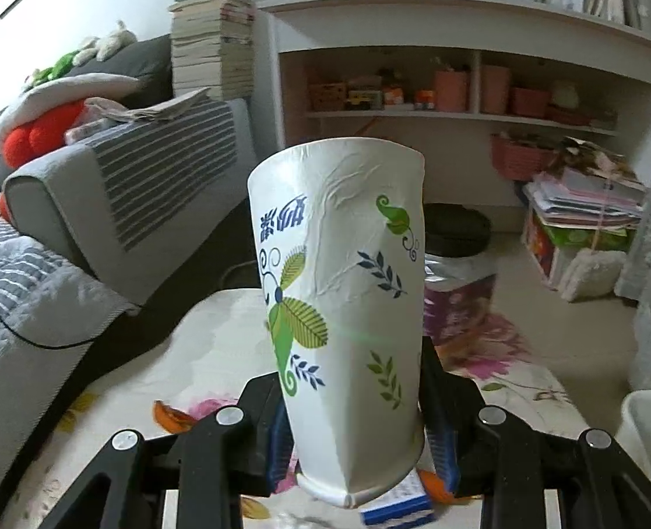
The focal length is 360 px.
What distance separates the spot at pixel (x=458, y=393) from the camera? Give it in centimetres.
8.3 centimetres

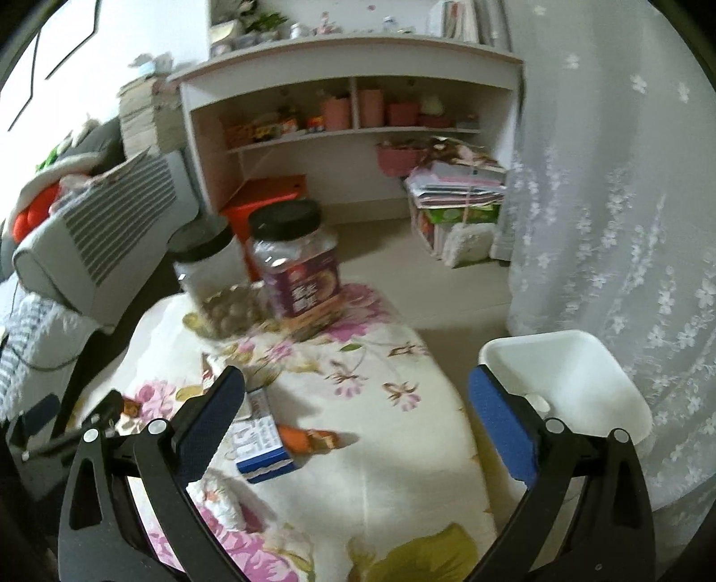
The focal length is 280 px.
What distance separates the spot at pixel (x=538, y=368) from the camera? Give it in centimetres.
36.3 centimetres

